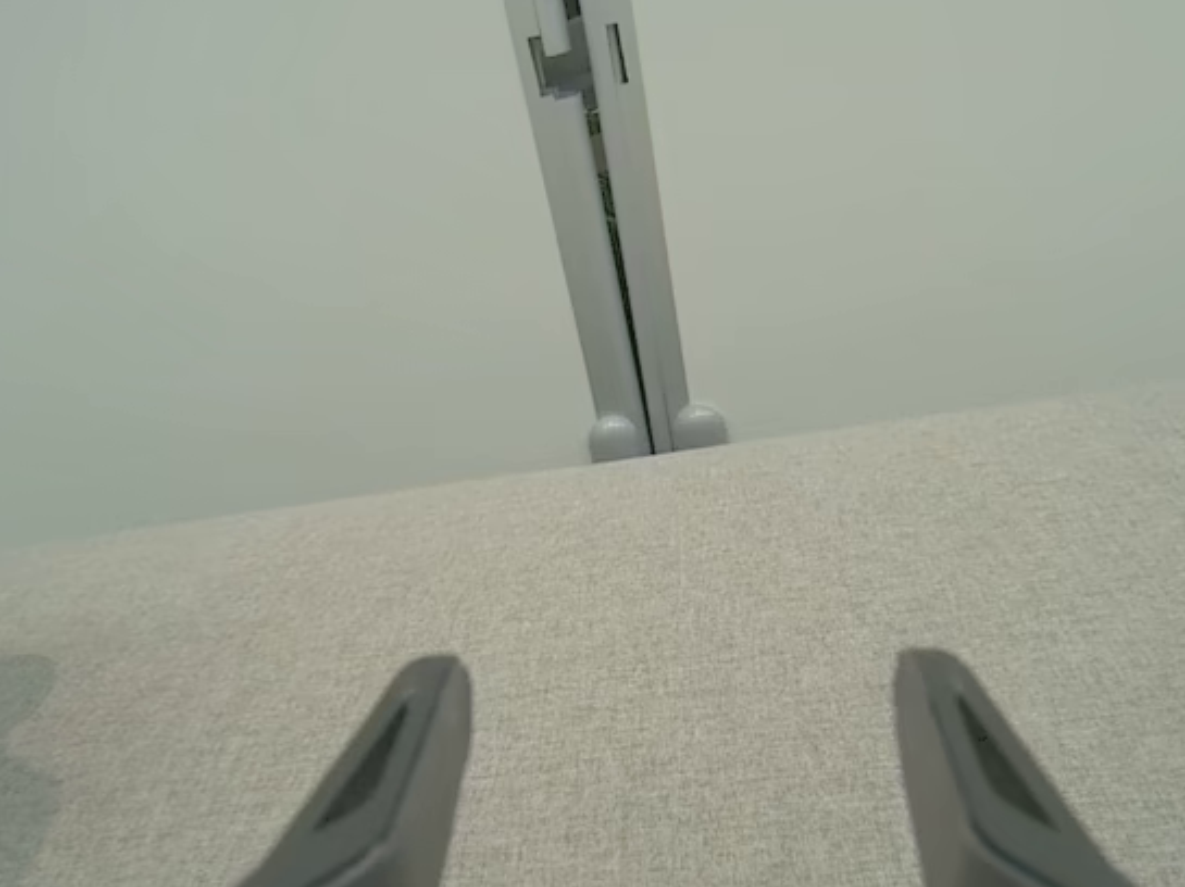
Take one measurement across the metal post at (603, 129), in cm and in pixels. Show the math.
Physical span ≈ 7.7 cm
Edge pixels: (535, 143), (648, 121)
Span in pixels = √((648 - 535)² + (143 - 121)²) = 115 px
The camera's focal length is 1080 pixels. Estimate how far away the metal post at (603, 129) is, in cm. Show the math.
Depth = focal length · physical span / span in pixels = 1080 · 7.7 / 115 = 72.3 cm
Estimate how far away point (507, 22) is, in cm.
67.6
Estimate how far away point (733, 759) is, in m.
0.287
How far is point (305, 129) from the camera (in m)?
0.714
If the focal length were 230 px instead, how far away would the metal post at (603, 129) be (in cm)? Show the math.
Depth = focal length · physical span / span in pixels = 230 · 7.7 / 115 = 15.4 cm
